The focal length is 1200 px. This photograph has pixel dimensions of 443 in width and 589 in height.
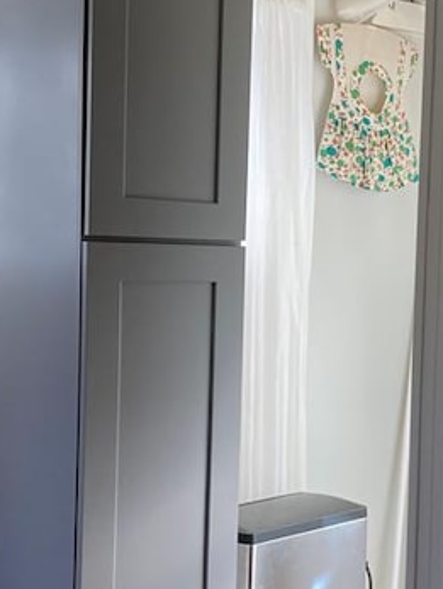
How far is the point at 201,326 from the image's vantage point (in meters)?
2.47

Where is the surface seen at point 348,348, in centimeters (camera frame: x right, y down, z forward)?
(39, 17, 365)

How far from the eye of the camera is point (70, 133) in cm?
230

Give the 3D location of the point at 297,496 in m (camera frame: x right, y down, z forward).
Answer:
(0.21, 0.56, 3.31)

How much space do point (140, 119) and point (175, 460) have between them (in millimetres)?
686

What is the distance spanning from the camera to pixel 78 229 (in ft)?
7.50

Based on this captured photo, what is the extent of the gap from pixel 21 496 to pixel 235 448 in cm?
45

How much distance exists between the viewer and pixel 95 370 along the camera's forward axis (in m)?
2.30

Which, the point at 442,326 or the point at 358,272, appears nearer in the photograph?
the point at 442,326

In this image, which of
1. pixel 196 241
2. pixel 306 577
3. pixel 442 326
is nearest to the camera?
pixel 442 326

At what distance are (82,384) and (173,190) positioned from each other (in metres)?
0.43

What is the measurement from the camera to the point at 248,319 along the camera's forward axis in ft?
10.9

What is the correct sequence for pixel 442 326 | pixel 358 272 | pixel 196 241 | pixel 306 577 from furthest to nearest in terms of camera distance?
pixel 358 272 > pixel 306 577 > pixel 196 241 > pixel 442 326

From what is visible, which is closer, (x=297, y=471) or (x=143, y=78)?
(x=143, y=78)

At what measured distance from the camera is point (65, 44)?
2319 millimetres

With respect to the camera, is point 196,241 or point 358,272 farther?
point 358,272

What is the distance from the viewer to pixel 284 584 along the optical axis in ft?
9.72

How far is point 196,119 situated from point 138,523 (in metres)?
0.82

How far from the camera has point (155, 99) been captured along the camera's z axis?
2373mm

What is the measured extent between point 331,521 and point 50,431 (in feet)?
3.24

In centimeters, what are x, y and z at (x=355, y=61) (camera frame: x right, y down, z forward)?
(40, -69, 355)

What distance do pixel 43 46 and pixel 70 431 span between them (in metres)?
0.76

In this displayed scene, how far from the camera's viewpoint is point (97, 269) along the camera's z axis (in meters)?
2.29
